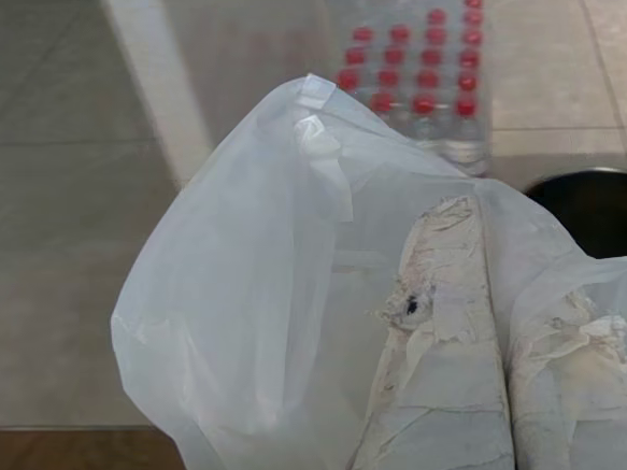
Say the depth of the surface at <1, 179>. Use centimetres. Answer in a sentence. The surface at <1, 179> appears at a camera distance of 137.8 cm.
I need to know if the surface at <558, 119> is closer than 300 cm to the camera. Yep
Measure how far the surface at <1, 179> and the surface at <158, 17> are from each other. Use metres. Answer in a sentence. Measured in 3D, the distance from the surface at <1, 179> to the surface at <158, 17> is 0.950 m.
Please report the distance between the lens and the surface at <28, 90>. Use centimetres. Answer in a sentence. The camera is separated from the surface at <28, 90> by 160.0 cm.
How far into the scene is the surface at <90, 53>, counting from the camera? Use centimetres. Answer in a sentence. The surface at <90, 53> sits 168.9 cm from the camera.
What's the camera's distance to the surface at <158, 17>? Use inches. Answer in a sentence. In camera coordinates, the surface at <158, 17> has a depth of 21.4 in.
